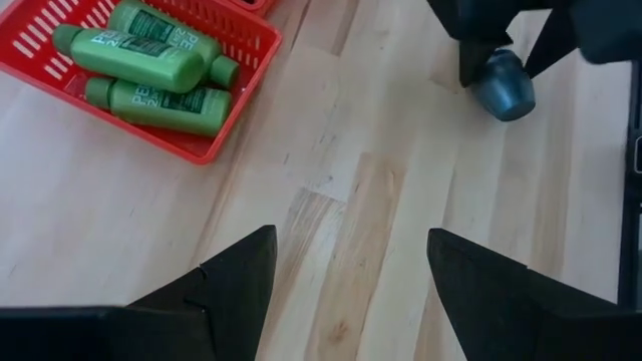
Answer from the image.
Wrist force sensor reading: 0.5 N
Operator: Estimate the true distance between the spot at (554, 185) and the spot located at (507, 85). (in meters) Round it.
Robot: 0.12
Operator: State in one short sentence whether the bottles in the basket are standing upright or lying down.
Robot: The bottles are lying down.
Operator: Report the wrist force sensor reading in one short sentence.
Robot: The wrist force sensor reads 0.5 N.
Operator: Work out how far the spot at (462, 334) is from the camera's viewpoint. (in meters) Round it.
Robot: 0.09
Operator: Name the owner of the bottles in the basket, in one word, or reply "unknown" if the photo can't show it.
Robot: Unknown
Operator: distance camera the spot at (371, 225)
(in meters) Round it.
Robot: 0.28
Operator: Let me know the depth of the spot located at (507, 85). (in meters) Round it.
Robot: 0.29
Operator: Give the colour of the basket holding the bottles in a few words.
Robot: Bright red
